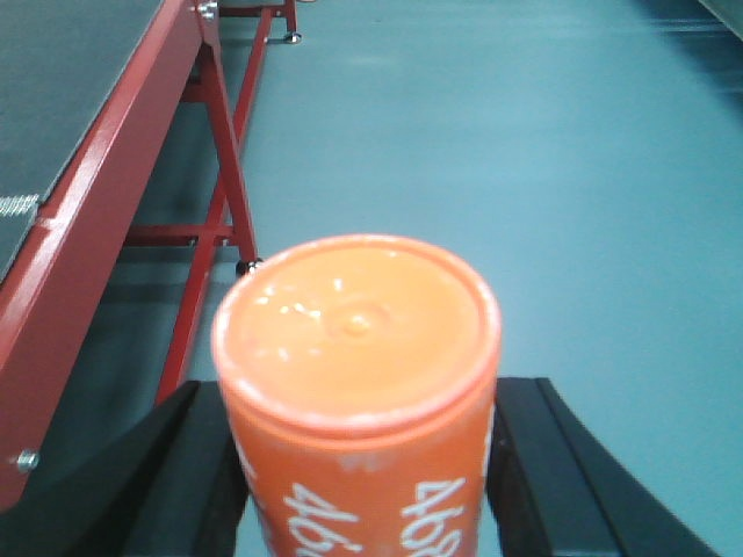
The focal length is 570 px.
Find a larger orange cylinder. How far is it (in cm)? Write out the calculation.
Location: (358, 371)
Opposite edges: (222, 395), (495, 395)
Apparent size = 495 - 222 = 273 px
True size ≈ 4.7 cm
Distance from the camera = focal length × true size / apparent size = 570 × 4.7 / 273 = 9.8 cm
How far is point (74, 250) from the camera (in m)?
0.587
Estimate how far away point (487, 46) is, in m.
2.380
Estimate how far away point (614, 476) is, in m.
0.097
